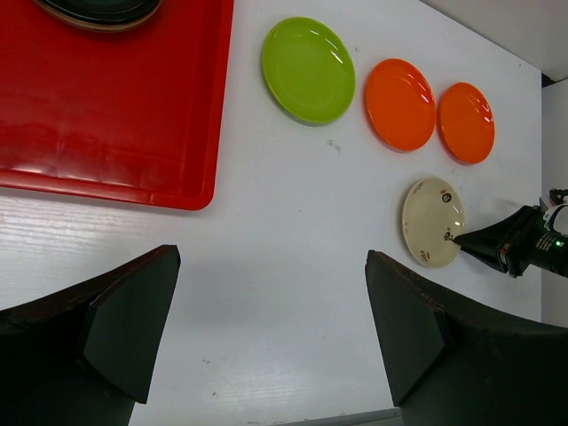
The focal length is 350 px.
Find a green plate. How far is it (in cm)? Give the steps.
Position in the image: (308, 69)
Endpoints: (277, 23), (337, 117)
Apparent size = √((337 - 277)² + (117 - 23)²) = 112 px
Physical size ≈ 15.0 cm
Depth = focal length · physical size / apparent size = 350 · 15.0 / 112 = 46.9 cm
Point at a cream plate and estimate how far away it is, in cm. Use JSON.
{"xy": [432, 220], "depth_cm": 59.2}
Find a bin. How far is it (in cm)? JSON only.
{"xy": [106, 107], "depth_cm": 37.6}
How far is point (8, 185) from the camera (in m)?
0.276
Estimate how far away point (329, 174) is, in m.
0.506
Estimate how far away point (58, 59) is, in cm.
35.8
